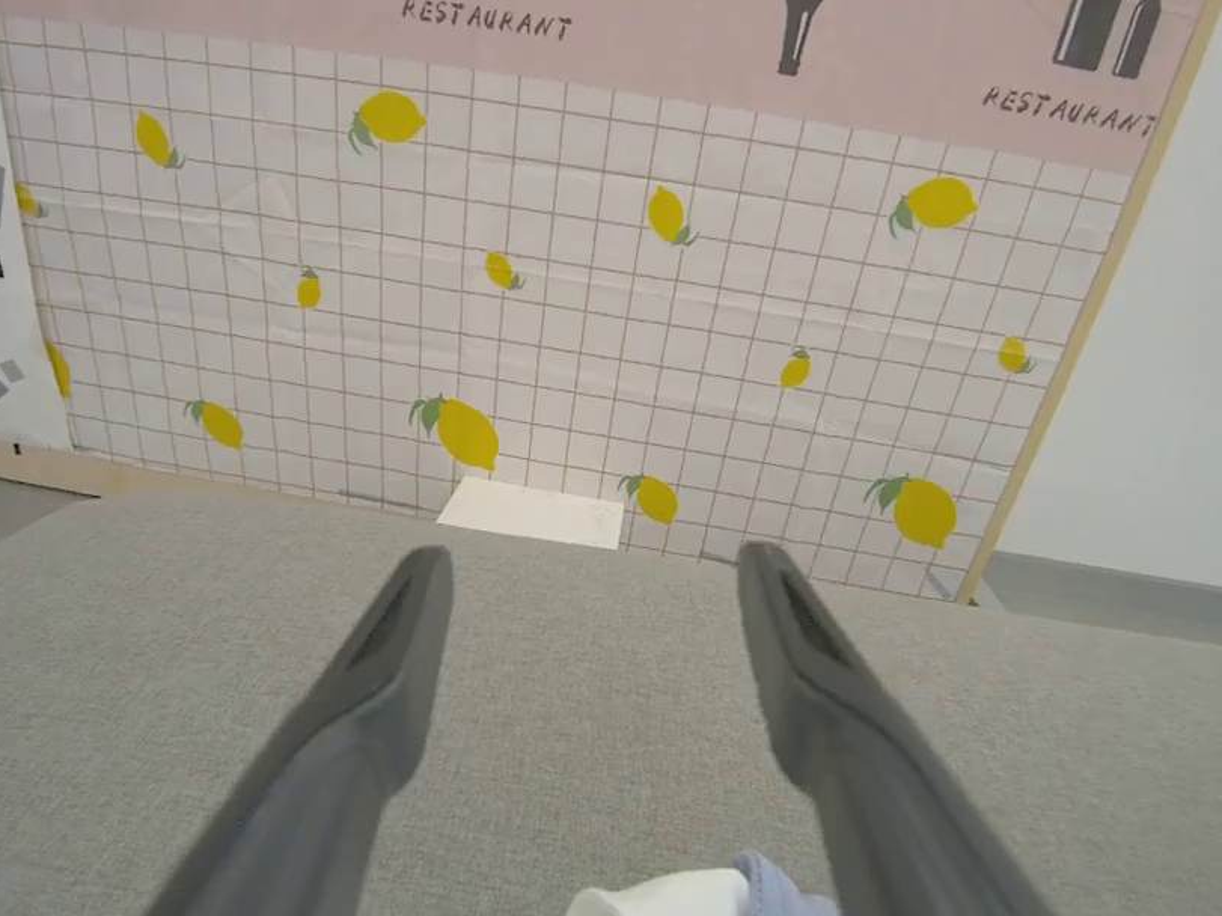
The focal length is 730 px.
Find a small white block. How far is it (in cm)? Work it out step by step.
Position in the image: (493, 506)
Opposite edges: (449, 499), (620, 527)
Apparent size = sqrt((620 - 449)^2 + (527 - 499)^2) = 173 px
Physical size: about 21.6 cm
Distance = focal length * physical size / apparent size = 730 * 21.6 / 173 = 91.1 cm
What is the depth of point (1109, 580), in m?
1.116
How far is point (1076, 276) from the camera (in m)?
0.763
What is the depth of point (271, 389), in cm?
93.8
